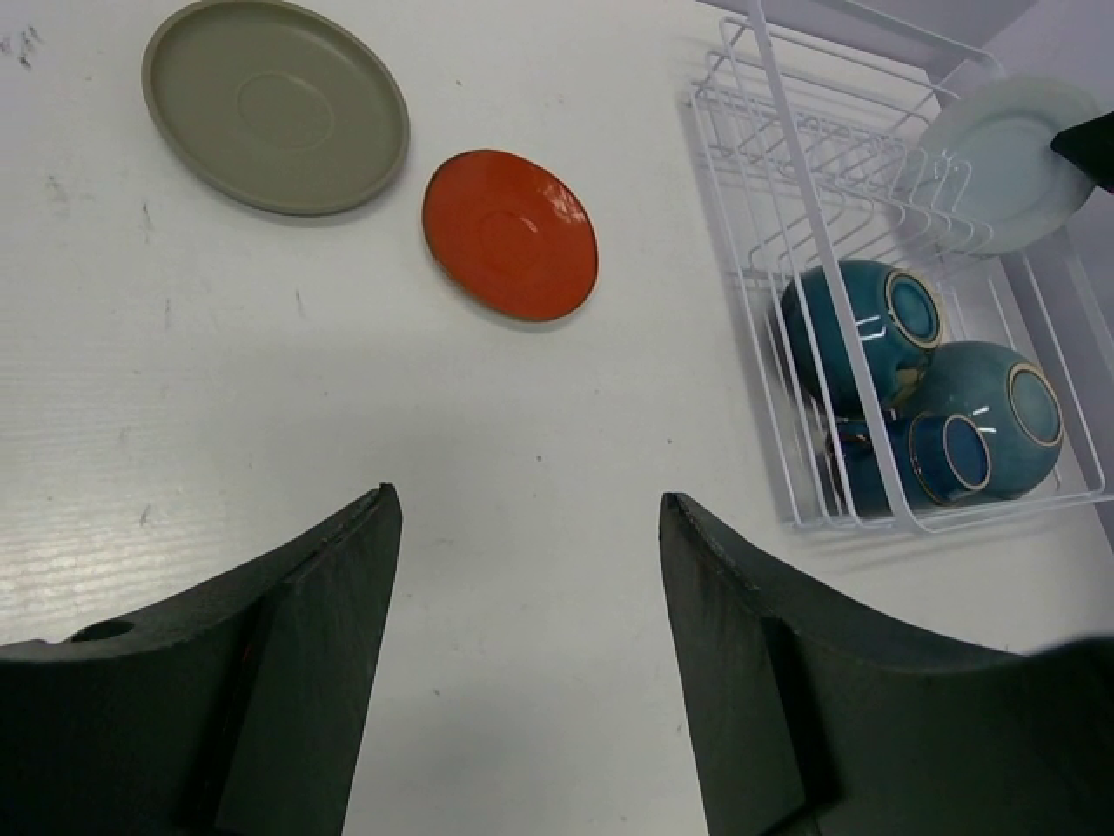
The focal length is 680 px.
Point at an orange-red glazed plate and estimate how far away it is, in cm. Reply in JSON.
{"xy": [509, 230], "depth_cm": 44.1}
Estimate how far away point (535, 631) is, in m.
0.378
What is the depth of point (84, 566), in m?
0.295
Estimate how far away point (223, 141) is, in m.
0.375
